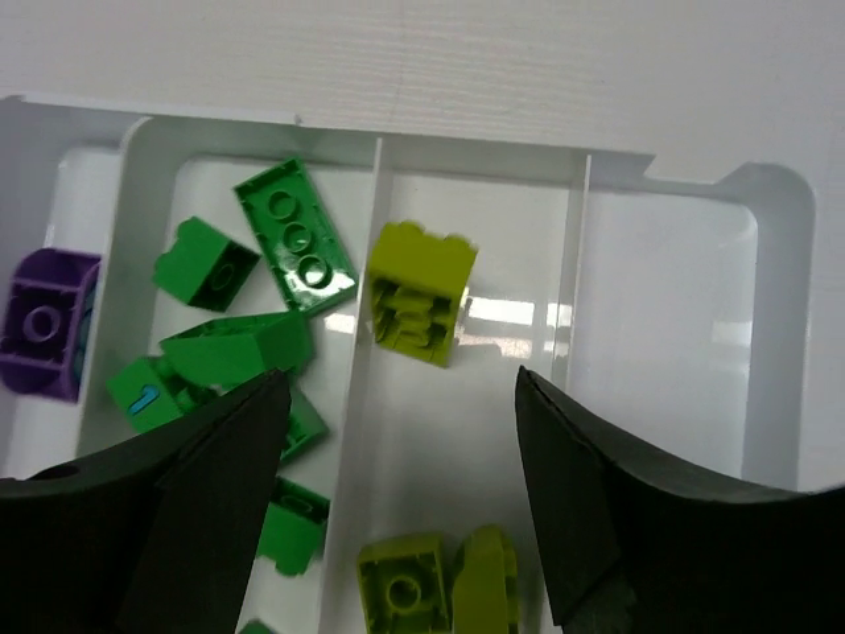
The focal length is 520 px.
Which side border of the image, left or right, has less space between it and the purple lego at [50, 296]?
Left.
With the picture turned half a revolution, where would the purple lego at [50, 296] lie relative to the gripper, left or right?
Right.
